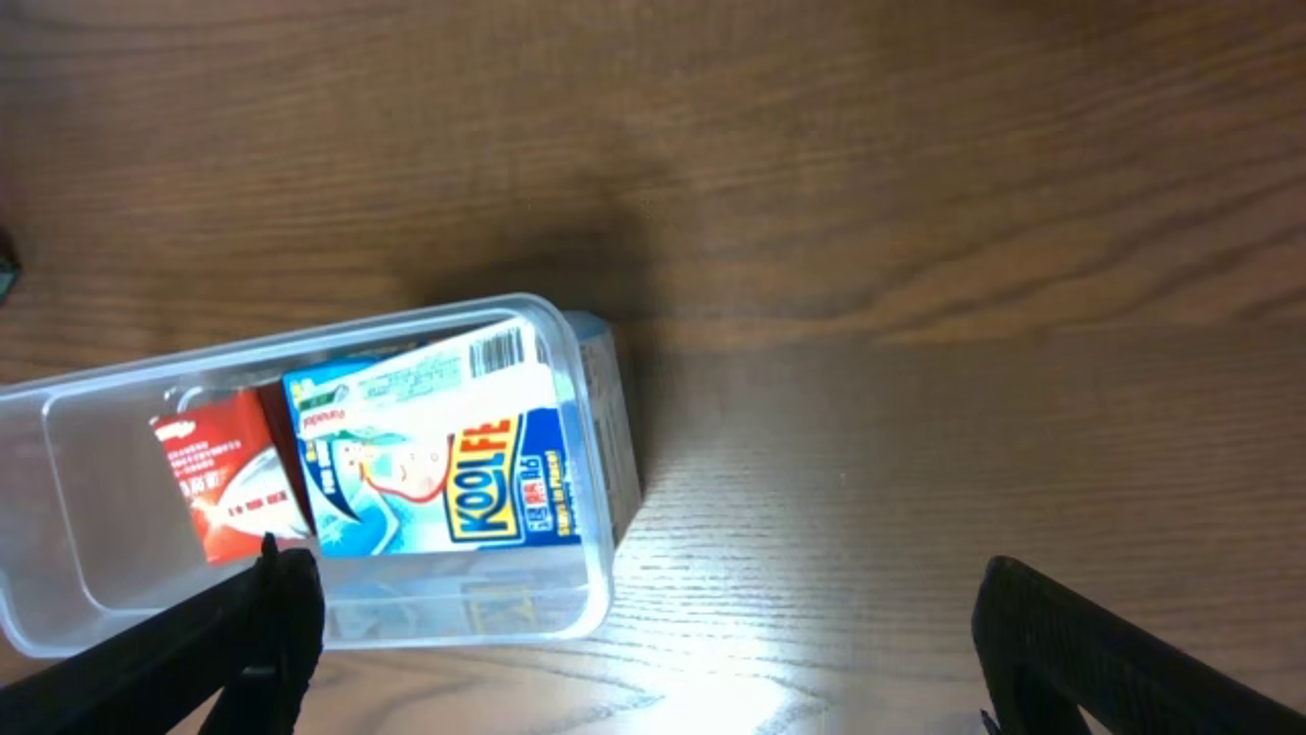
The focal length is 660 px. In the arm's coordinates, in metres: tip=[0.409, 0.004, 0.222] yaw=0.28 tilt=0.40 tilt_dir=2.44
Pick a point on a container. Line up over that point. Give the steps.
Container: at (103, 554)
Spot straight below the gripper: (759, 390)
Offset right in the picture ≈ -0.349 m
Offset up in the picture ≈ -0.097 m
Picture right, in the arm's axes = (cos(yaw), sin(yaw)) = (cos(0.28), sin(0.28)) = (0.961, 0.276)
Picture up, in the arm's axes = (-sin(yaw), cos(yaw)) = (-0.276, 0.961)
Move = offset right · picture right + offset up · picture up = -0.349 · (0.961, 0.276) + (-0.097) · (-0.276, 0.961) = (-0.309, -0.190) m
Goal = tip + move = (0.409, 0.004) + (-0.309, -0.190) = (0.100, -0.186) m
Distance to move = √((-0.309)² + (-0.190)²) = 0.363 m
Lined up to begin with (within 0.02 m)? 0.363 ≥ 0.02, so no
